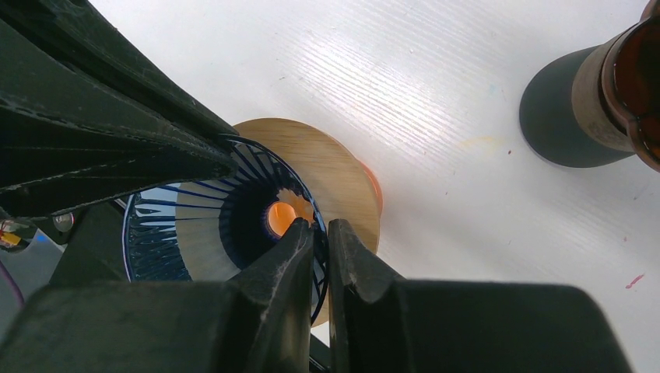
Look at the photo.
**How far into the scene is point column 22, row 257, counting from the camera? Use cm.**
~41.8 cm

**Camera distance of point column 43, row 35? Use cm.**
~8.5 cm

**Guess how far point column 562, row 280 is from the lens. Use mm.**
~278 mm

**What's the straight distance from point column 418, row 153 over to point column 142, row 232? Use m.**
~0.226 m

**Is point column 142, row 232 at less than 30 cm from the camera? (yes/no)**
Yes

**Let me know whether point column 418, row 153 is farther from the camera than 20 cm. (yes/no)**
Yes

